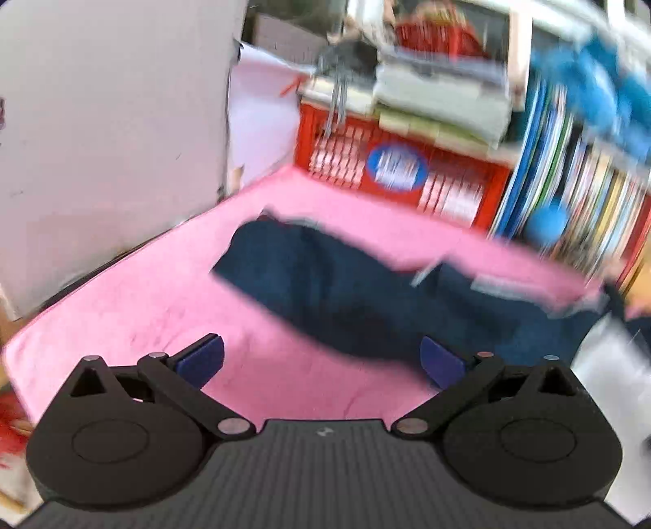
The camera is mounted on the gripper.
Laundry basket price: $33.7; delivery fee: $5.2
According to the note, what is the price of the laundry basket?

The laundry basket costs $33.7.

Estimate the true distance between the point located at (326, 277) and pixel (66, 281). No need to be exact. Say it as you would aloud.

Twenty-five centimetres

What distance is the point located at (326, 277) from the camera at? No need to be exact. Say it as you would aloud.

Twenty-eight centimetres

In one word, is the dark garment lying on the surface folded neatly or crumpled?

Crumpled

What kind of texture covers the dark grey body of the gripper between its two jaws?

It is covered with fine parallel vertical ridges.

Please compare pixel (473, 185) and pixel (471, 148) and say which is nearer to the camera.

Pixel (471, 148)

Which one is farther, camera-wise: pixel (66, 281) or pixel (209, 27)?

Pixel (209, 27)

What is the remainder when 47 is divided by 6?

The remainder is 5

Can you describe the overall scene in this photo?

A black two-jawed gripper reaches over a surface covered in pink fabric, where a dark navy piece of clothing is lying. Behind it are a red plastic basket, stacked papers and a row of thin books or folders, with a pale wall or panel on the left.

